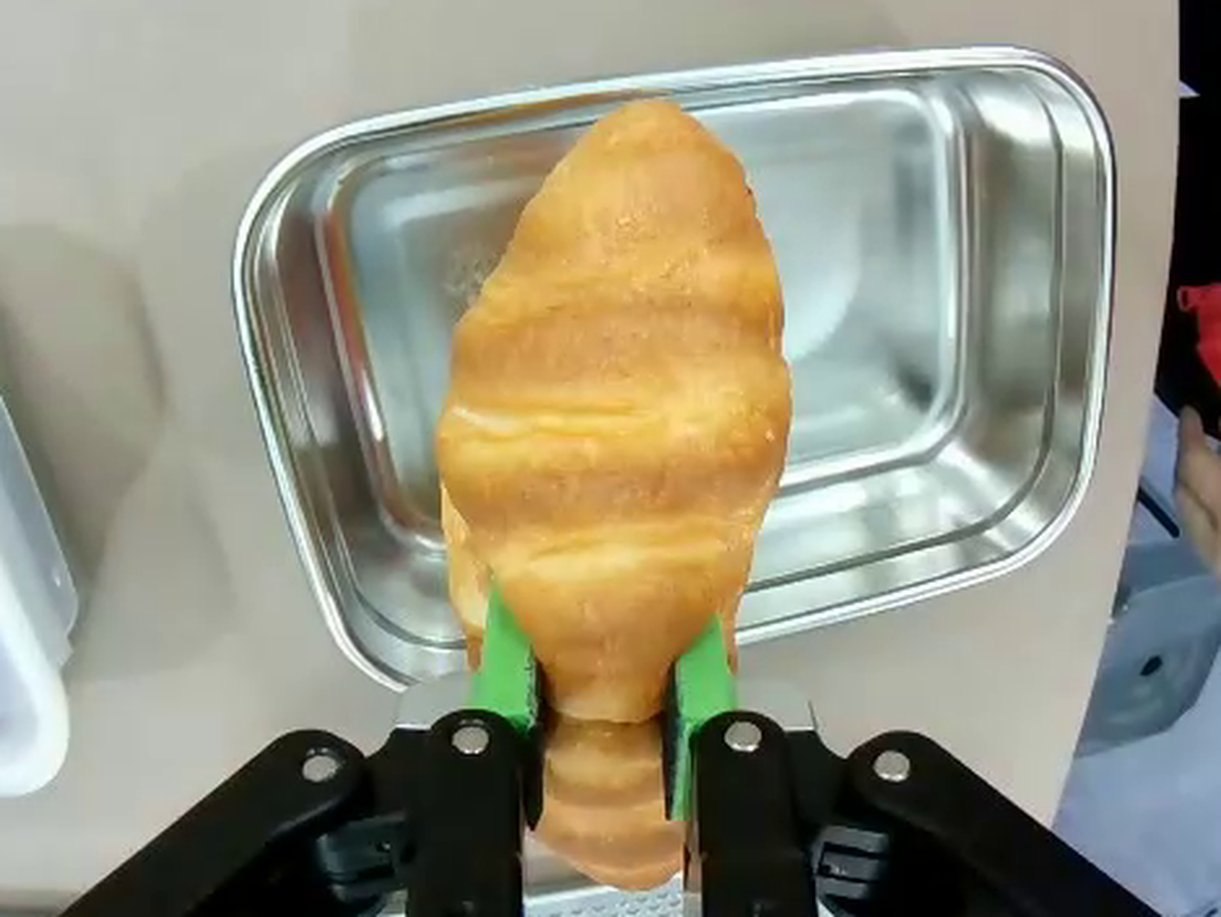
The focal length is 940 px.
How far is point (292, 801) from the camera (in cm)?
8.9
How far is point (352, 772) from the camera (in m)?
0.09
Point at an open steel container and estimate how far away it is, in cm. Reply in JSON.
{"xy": [910, 318], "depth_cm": 24.5}
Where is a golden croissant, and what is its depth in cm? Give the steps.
Location: (616, 398)
Opposite edges: (440, 462), (766, 514)
Apparent span = √((766 - 440)² + (514 - 462)²) = 330 px
True span ≈ 4.6 cm
Distance = focal length × true span / apparent span = 940 × 4.6 / 330 = 13.1 cm
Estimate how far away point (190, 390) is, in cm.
22.2
